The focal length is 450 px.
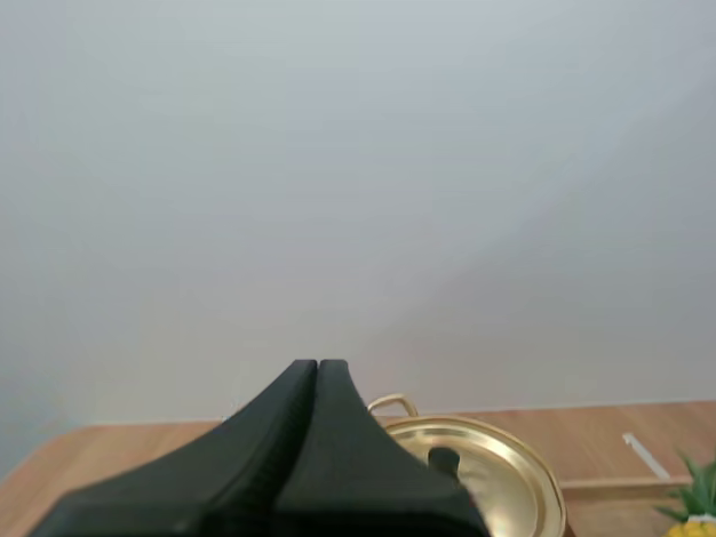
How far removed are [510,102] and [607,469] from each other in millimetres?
428

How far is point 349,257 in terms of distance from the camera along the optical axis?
48.9cm

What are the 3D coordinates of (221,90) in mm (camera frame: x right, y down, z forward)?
(-136, -177, 440)

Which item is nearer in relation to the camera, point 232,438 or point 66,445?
point 232,438

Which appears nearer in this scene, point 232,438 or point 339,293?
point 232,438

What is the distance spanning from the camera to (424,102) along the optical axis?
44.8 cm

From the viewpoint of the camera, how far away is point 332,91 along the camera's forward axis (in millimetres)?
443

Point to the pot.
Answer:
[496, 477]

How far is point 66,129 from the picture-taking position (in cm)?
44.7

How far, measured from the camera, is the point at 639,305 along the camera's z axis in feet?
1.665

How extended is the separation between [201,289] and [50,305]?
0.169m

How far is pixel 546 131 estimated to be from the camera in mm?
457

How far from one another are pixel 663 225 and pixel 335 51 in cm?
40.2

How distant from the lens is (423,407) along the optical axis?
536 mm

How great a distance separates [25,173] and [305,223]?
11.40 inches

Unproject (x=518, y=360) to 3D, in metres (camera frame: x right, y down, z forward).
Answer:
(0.191, 0.109, 0.522)

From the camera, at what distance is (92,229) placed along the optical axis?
47.3 centimetres
